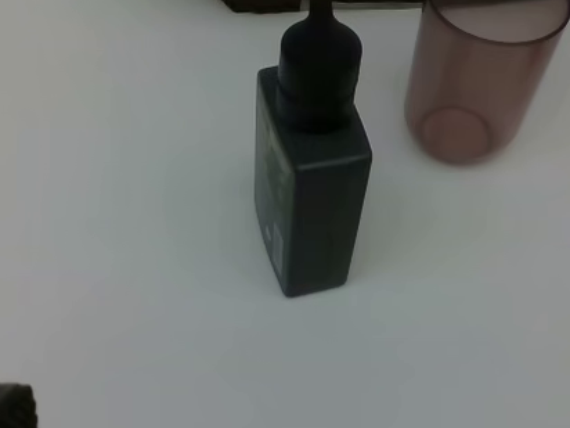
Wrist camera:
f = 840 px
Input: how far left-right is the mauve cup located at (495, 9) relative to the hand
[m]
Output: 0.100 metres to the right
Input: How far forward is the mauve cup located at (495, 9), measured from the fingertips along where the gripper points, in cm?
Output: ~31.5 centimetres
